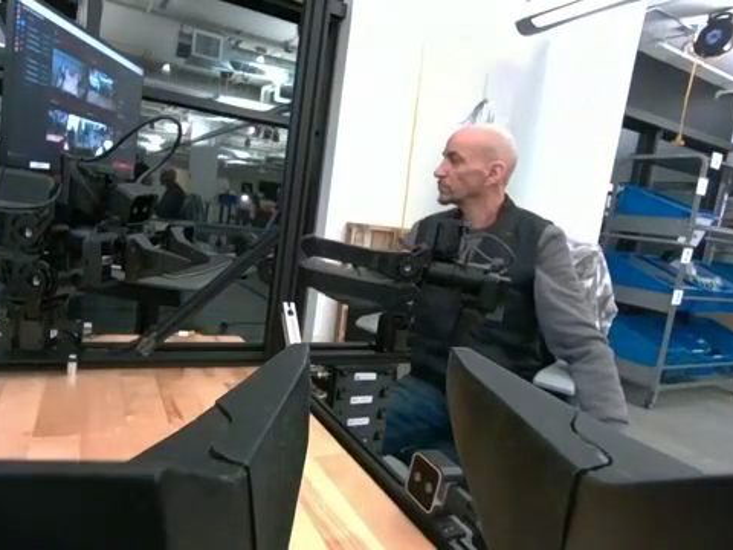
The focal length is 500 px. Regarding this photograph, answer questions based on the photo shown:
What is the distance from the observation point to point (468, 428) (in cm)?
9.4

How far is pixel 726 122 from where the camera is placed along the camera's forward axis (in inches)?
156.40

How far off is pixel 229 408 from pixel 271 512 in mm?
16

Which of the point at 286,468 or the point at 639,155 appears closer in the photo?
the point at 286,468

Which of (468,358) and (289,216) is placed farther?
(289,216)

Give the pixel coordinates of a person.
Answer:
(532, 324)

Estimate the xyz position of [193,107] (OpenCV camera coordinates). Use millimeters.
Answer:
(-1208, -1163, 3351)

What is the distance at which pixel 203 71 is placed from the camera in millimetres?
3557

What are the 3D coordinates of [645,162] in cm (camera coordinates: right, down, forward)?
(206.1, -83.5, 381.6)

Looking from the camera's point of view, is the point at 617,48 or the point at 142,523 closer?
the point at 142,523

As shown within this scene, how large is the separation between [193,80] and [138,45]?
439mm

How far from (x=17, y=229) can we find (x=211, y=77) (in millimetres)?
3397

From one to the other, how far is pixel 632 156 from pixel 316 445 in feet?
12.90

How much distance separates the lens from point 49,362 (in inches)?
26.02

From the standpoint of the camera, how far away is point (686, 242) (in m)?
3.47

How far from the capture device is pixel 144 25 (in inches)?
134.28

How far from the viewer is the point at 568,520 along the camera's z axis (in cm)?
6.3

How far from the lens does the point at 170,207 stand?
2.167 feet
